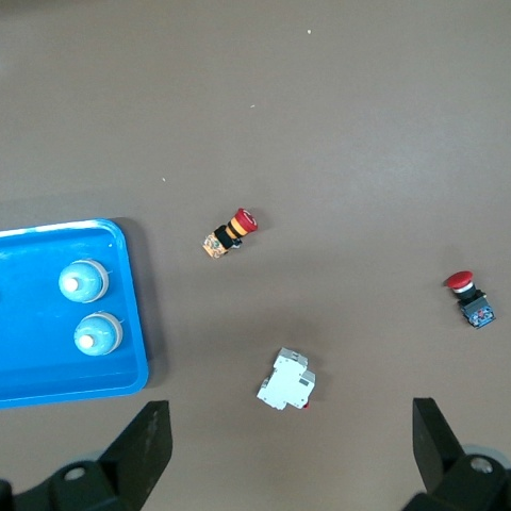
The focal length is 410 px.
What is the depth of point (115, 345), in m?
0.612
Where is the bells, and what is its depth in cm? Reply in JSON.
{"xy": [83, 282], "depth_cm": 58.2}
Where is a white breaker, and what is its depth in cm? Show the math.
Position in the image: (286, 380)
Edges: (276, 408), (304, 357)
Apparent span = sqrt((304 - 276)^2 + (408 - 357)^2) = 58 px
Physical span ≈ 8.4 cm
Distance from the camera = focal length * physical span / apparent span = 410 * 8.4 / 58 = 59.4 cm
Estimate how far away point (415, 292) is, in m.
0.606
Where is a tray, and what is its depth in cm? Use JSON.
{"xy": [38, 378], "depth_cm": 64.4}
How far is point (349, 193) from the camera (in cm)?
59.2
